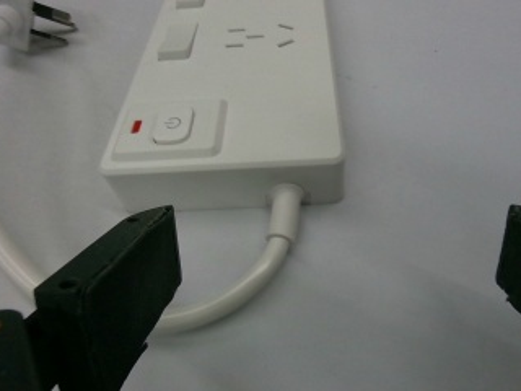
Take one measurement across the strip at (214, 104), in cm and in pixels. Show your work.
True size ≈ 8.4 cm
Endpoints: (124, 104), (337, 104)
Apparent size = 337 - 124 = 213 px
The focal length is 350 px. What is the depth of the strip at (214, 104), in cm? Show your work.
Distance from the camera = focal length * true size / apparent size = 350 * 8.4 / 213 = 13.8 cm
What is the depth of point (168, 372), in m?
0.105
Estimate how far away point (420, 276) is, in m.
0.120
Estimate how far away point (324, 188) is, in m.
0.130
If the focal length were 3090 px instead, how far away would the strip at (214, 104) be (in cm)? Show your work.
Distance from the camera = focal length * true size / apparent size = 3090 * 8.4 / 213 = 121.9 cm
